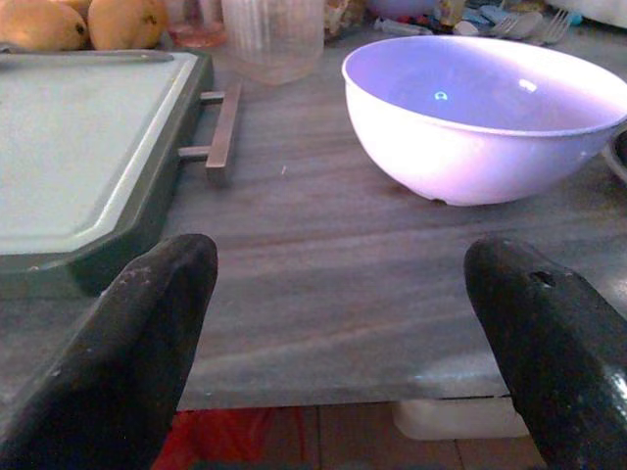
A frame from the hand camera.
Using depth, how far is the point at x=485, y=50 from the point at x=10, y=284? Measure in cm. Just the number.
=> 28.0
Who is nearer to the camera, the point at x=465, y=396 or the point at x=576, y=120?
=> point at x=465, y=396
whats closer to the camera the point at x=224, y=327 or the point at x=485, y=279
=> point at x=485, y=279
